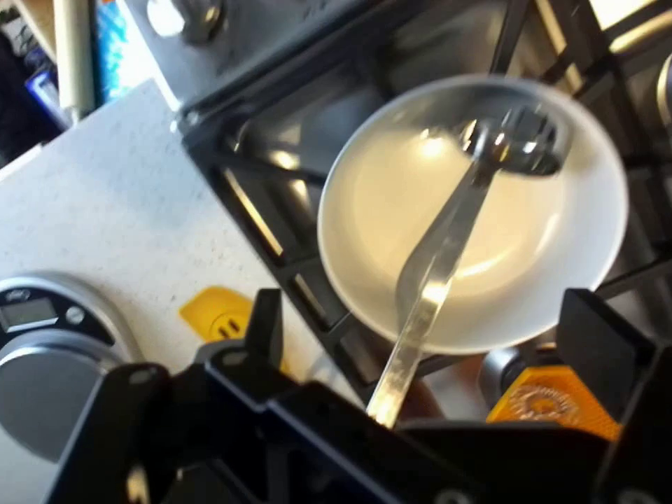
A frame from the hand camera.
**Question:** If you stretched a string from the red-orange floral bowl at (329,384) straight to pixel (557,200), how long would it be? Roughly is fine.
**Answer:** Not in the image

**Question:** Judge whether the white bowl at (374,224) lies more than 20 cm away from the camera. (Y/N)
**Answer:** Y

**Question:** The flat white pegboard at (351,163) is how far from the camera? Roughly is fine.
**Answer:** Not in frame

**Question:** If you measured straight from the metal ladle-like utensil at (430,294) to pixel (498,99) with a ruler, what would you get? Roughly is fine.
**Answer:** 13 cm

